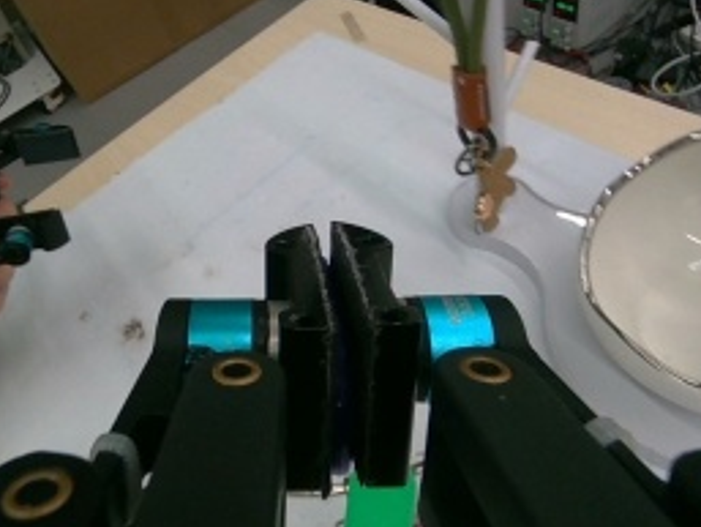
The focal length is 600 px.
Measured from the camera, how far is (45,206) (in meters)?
0.576

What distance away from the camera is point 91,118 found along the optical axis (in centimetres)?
177.4

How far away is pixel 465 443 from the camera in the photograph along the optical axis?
2.59 inches

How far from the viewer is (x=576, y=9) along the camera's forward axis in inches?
55.26

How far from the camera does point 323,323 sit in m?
0.082

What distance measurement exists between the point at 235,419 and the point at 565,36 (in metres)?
1.594

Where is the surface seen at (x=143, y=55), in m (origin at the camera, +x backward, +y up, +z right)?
(-1.850, 0.680, -0.677)

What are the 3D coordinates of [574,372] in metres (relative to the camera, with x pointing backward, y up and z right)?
(-0.343, -0.059, 0.119)

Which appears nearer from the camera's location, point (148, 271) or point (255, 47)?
point (148, 271)

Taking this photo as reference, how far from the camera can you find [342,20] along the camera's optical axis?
0.661 metres

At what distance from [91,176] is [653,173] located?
49.8cm

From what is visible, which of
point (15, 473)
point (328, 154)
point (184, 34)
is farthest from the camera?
point (184, 34)

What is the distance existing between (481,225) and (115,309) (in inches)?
11.01

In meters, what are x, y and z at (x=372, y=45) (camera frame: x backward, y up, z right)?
(-0.614, 0.224, 0.021)

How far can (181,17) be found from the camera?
6.093ft

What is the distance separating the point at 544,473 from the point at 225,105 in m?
0.573

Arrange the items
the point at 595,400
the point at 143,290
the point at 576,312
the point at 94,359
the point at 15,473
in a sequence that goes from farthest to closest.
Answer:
the point at 143,290
the point at 94,359
the point at 576,312
the point at 595,400
the point at 15,473

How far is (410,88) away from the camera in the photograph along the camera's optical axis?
53.6cm

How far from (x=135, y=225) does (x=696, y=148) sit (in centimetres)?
40.4

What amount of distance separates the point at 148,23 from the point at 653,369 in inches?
74.25

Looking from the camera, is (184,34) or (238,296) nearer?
(238,296)

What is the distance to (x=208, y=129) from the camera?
56.3 centimetres

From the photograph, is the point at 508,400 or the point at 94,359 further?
the point at 94,359
